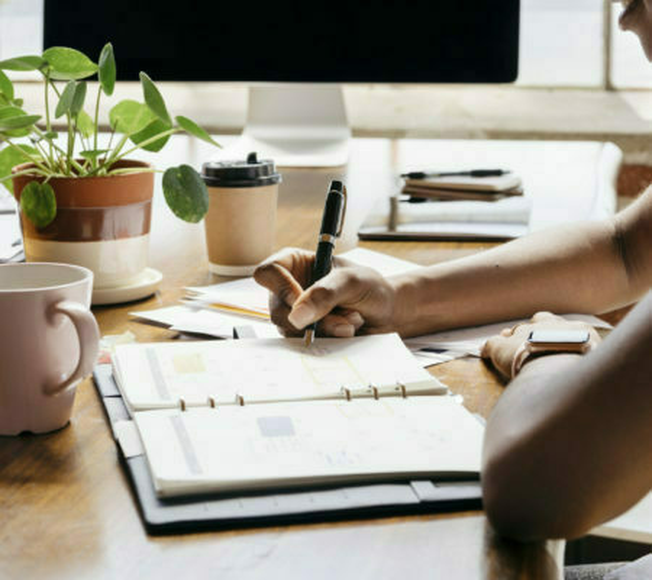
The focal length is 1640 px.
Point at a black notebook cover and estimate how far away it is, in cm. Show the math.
Location: (276, 500)
Edges: (128, 471), (478, 506)
Apparent size = sqrt((478 - 128)^2 + (506 - 471)^2) = 352 px
Actual size: about 21.6 cm
Distance from the camera = focal length * actual size / apparent size = 1640 * 21.6 / 352 = 100.6 cm
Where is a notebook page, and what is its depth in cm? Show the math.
Location: (309, 444)
Edges: (147, 450), (480, 435)
Apparent size = sqrt((480 - 147)^2 + (450 - 435)^2) = 333 px
Actual size: about 21.6 cm
Distance from the camera = focal length * actual size / apparent size = 1640 * 21.6 / 333 = 106.4 cm
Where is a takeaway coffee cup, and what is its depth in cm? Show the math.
Location: (241, 213)
Edges: (235, 274), (249, 154)
Apparent size = sqrt((249 - 235)^2 + (274 - 154)^2) = 121 px
Actual size: about 11.0 cm
Distance from the camera = focal length * actual size / apparent size = 1640 * 11.0 / 121 = 149.1 cm
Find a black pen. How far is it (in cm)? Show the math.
Location: (328, 239)
Edges: (306, 345), (339, 181)
Apparent size = sqrt((339 - 306)^2 + (345 - 181)^2) = 167 px
Actual size: about 13.9 cm
Distance from the camera = focal length * actual size / apparent size = 1640 * 13.9 / 167 = 136.5 cm
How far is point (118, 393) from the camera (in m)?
1.169
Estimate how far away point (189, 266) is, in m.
1.547
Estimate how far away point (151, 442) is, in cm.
105.7
